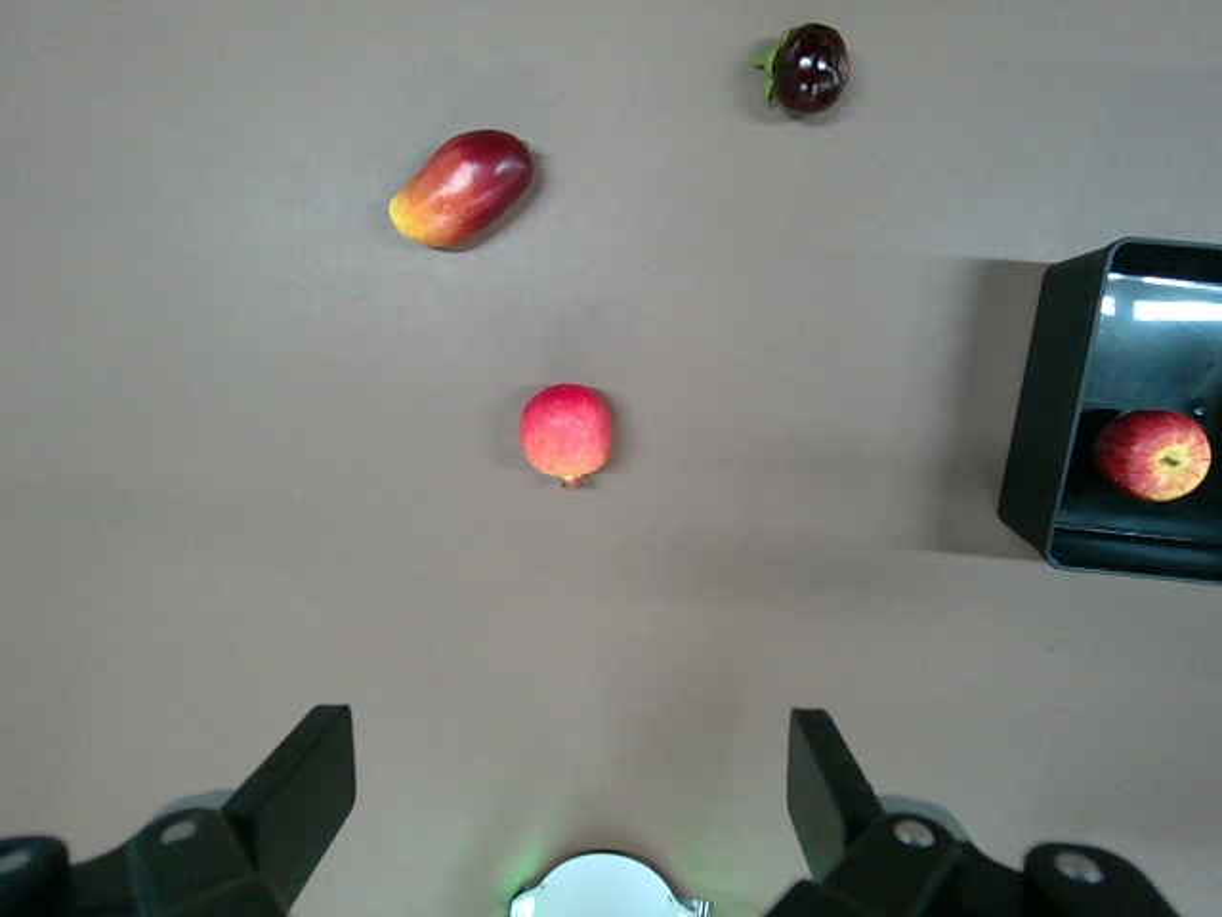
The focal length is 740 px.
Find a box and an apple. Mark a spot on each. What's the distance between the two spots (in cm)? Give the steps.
Box: pixel (1047, 411), depth ~ 57.2 cm
Apple: pixel (1152, 455), depth ~ 57.0 cm
Difference across the image ~ 8.8 cm
Depth difference = 57.2 - 57.0 = 0.2 cm
Distance = sqrt(difference across the image**2 + depth difference**2) = sqrt(8.8**2 + 0.2**2) = 8.8 cm
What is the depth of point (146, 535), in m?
0.69
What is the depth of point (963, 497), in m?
0.65
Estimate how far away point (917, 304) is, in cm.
61.8
